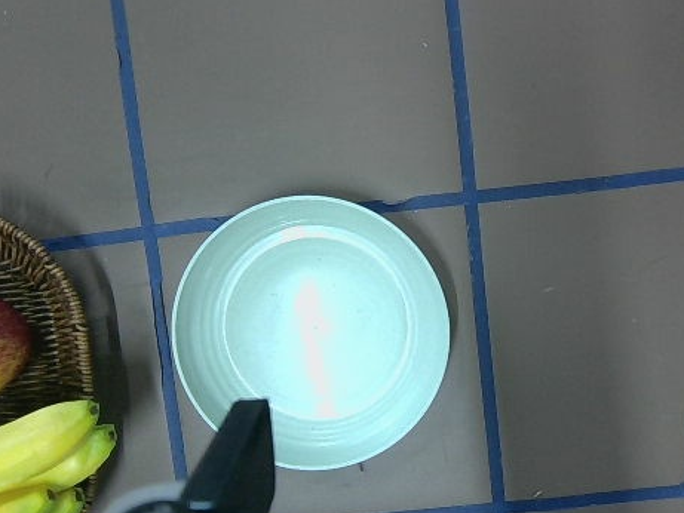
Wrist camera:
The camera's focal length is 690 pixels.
What forward advance puts the fingertips level with the plate near (310, 309)? Round it. Write numbers in words. -> thirty-four centimetres
What left-right shift would put the TCP in line with the plate near (310, 309)? Round it. Write numbers in words. -> eleven centimetres to the left
